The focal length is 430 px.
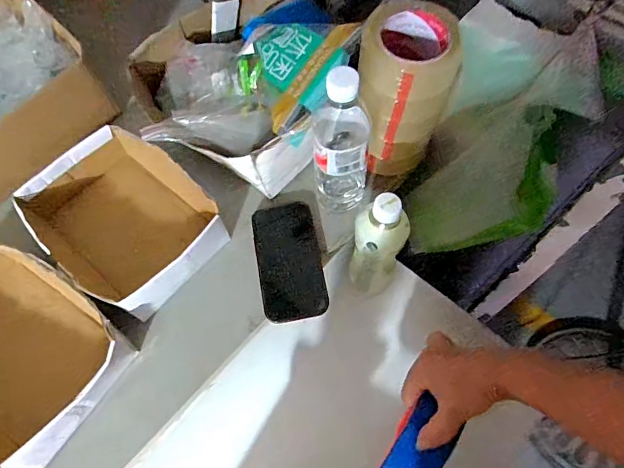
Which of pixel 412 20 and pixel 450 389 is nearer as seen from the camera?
pixel 450 389

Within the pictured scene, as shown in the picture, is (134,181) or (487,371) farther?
(134,181)

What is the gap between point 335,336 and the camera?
614 mm

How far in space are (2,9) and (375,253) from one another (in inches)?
28.43

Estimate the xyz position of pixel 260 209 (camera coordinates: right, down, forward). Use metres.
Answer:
(-0.074, -0.035, 0.607)

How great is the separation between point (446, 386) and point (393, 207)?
0.628 feet

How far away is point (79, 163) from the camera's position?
2.014ft

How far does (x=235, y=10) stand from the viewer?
70.5 cm

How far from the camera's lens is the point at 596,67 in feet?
1.278

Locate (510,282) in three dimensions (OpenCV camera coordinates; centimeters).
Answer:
(35.0, 8.6, 75.6)

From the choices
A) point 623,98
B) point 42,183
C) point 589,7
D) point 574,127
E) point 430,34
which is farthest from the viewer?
point 42,183

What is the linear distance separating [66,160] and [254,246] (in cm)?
29.0

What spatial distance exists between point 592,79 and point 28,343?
706mm

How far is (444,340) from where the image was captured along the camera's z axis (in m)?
0.493

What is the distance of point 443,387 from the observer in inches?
17.11

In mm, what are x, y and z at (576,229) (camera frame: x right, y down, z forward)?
(343, -6, 555)

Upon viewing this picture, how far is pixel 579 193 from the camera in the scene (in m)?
0.517

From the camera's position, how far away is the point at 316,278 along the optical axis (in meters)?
0.562

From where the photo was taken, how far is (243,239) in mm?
592

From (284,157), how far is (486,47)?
27.7 cm

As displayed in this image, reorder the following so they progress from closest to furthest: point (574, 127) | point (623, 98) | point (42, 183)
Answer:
point (623, 98) → point (574, 127) → point (42, 183)

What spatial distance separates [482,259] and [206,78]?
553mm

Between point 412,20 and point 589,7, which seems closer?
point 589,7
